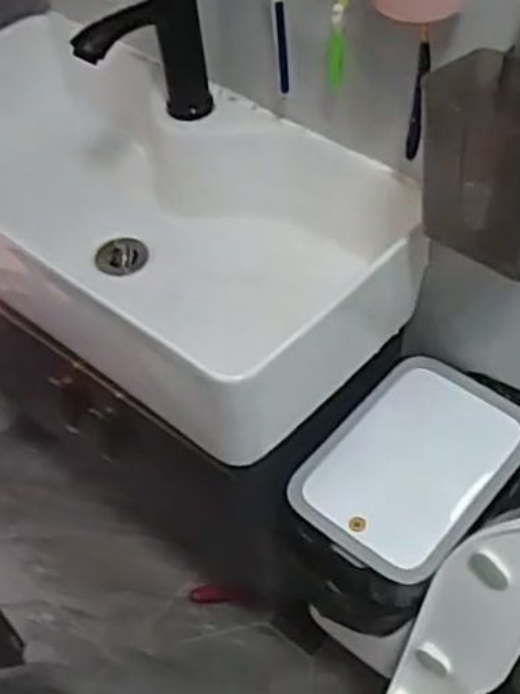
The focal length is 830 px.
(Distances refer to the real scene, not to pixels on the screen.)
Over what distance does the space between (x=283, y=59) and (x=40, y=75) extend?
1.111 ft

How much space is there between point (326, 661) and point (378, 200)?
850 millimetres

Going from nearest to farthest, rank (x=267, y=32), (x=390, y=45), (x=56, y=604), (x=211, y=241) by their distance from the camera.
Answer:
(x=390, y=45) → (x=267, y=32) → (x=211, y=241) → (x=56, y=604)

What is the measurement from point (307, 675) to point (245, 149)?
34.44 inches

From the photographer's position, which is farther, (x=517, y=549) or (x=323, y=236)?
(x=323, y=236)

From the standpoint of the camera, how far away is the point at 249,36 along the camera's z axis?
0.849m

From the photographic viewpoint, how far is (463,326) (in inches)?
34.58

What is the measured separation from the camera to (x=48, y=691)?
4.325ft

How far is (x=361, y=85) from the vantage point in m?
0.759

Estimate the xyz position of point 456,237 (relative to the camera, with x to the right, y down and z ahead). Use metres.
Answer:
(0.164, -0.090, 0.687)

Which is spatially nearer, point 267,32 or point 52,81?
point 267,32

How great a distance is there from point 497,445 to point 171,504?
0.838 m

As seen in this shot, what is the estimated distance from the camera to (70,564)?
1.487 m

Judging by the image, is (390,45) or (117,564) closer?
(390,45)

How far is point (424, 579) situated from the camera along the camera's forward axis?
0.775 metres

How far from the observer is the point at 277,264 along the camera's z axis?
0.880 metres

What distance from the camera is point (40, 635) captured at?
4.575ft

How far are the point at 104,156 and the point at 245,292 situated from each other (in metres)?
0.268

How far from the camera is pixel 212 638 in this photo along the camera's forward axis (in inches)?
54.76

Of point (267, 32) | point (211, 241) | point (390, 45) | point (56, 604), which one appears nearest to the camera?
point (390, 45)

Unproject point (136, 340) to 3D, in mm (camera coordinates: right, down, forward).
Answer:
(-110, -5, 745)

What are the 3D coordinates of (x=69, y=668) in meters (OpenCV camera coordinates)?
(-0.315, 0.532, 1.349)

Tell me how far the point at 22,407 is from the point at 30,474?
244 mm
